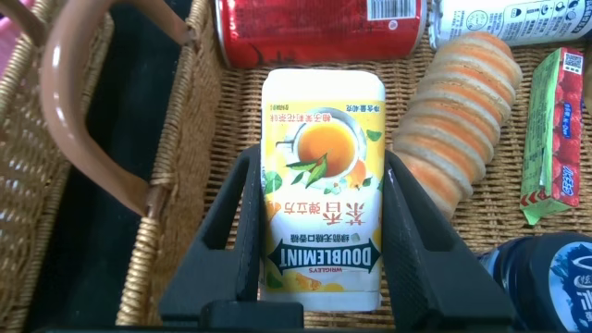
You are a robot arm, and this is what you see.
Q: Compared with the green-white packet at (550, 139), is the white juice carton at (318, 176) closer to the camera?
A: yep
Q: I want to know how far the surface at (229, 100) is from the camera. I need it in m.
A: 0.243 meters
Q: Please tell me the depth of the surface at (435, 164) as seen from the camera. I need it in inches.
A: 7.1 inches
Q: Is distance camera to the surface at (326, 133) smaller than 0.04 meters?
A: nope
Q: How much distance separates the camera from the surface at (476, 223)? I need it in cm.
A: 20.8 centimeters
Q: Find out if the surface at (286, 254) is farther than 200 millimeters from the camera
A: nope
